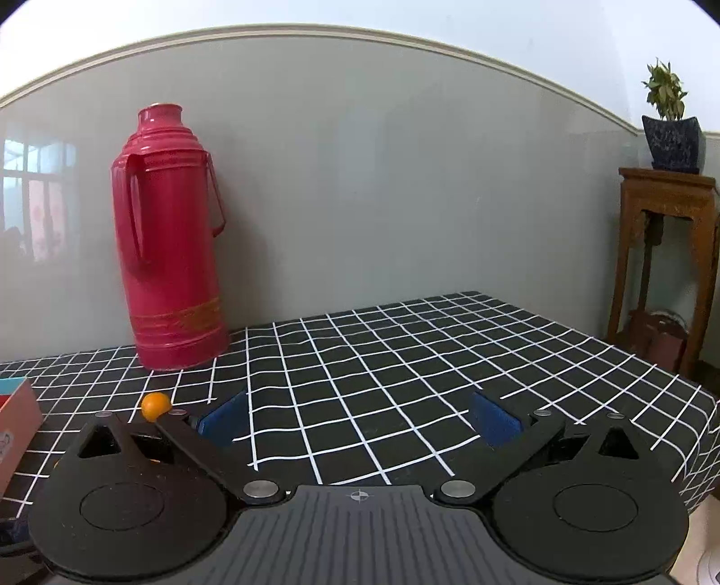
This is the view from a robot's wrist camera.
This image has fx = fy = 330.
Camera-to-spot at pixel [576, 186] range? Give it in centimetres. A rough figure will do. Say it as you would aloud.
seventy-six centimetres
Camera-to-spot at pixel [348, 118] range? Give it in centimetres. A rough figure will do. Say it as you would aloud.
fifty-three centimetres
Camera-to-spot at pixel [411, 442] range? Give it in centimetres. A rough figure will do. Say it as you would aloud.
twenty-seven centimetres
